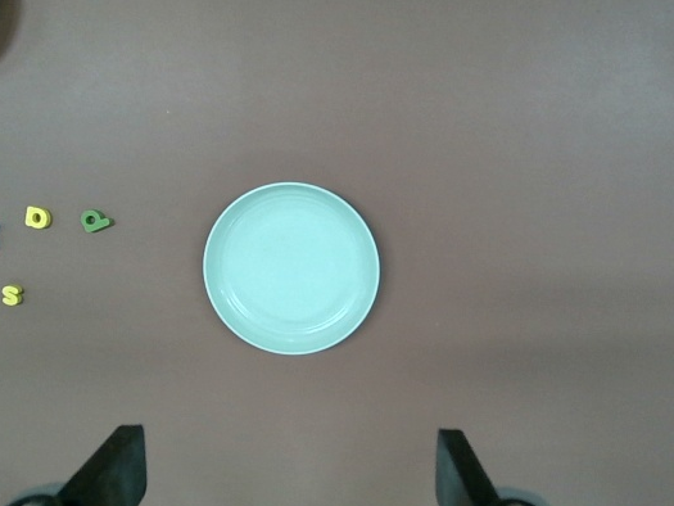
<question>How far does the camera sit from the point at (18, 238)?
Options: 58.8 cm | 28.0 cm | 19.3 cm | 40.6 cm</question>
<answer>58.8 cm</answer>
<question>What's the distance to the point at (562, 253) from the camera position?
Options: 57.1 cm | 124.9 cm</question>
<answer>57.1 cm</answer>
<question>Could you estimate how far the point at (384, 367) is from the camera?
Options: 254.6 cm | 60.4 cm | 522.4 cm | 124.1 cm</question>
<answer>60.4 cm</answer>
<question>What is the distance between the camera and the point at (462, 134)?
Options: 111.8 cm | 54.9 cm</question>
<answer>54.9 cm</answer>
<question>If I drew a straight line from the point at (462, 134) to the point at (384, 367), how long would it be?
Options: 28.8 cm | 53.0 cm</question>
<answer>28.8 cm</answer>
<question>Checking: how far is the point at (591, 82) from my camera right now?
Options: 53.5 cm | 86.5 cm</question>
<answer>53.5 cm</answer>
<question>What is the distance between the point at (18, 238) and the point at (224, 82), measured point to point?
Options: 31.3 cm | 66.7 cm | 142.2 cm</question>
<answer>31.3 cm</answer>
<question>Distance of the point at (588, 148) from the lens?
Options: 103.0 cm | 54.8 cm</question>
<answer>54.8 cm</answer>
